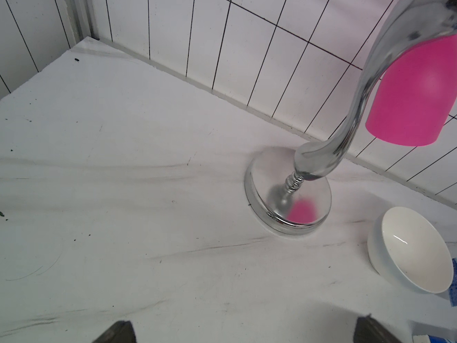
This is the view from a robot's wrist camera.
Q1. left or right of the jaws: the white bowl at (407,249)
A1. right

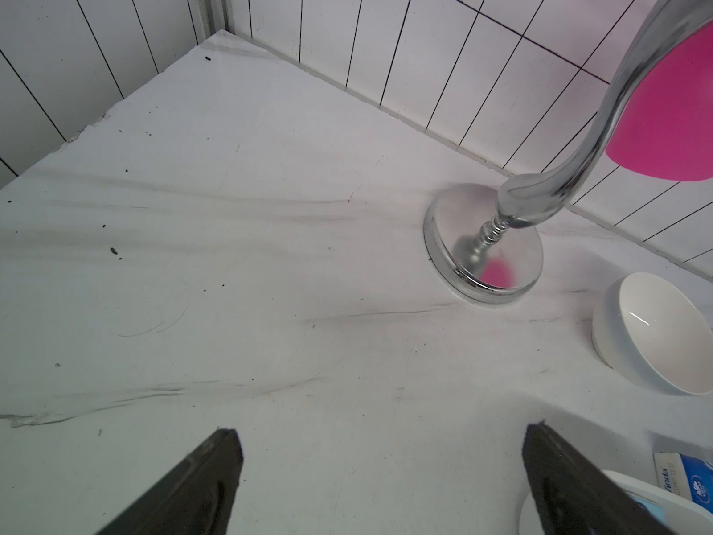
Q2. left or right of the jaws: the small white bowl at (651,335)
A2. right

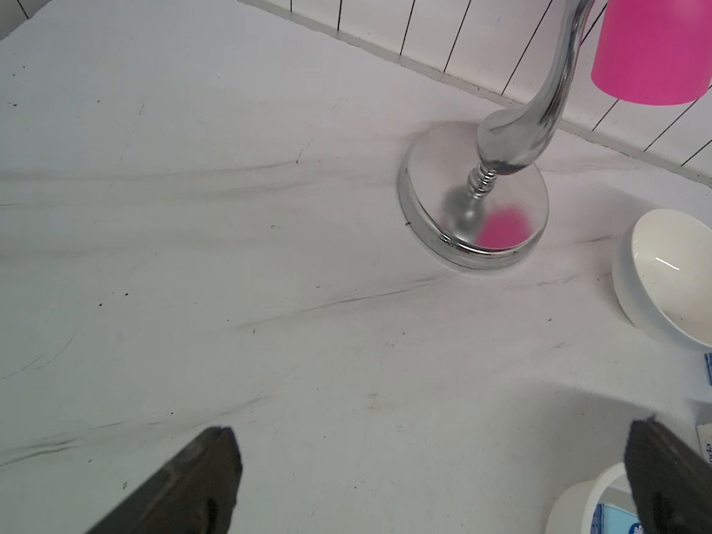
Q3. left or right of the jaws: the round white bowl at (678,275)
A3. right

